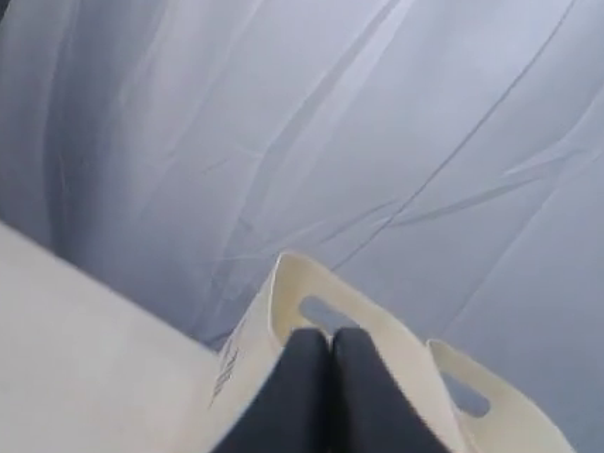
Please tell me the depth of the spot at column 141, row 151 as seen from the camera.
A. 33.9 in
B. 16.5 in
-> A
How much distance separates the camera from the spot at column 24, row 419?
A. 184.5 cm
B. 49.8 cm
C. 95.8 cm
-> B
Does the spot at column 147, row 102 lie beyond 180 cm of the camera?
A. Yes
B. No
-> B
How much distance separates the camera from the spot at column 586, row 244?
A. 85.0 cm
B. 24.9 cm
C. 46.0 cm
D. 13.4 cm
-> A
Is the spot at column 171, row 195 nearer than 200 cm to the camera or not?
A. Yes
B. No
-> A
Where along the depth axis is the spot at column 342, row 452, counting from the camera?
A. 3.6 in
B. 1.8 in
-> A
